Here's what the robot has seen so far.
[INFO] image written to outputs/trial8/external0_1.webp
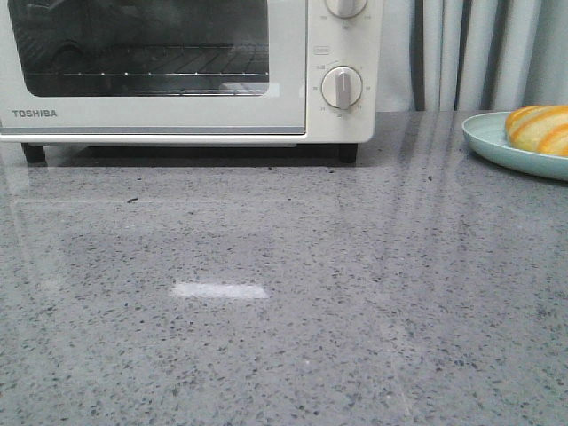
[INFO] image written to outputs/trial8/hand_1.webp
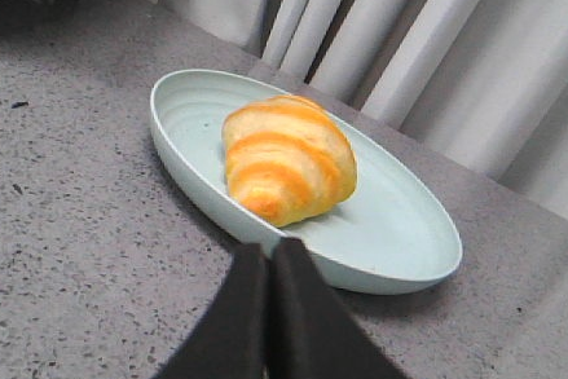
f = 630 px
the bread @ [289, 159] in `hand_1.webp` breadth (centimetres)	7.7
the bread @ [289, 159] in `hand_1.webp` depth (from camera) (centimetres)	33.8
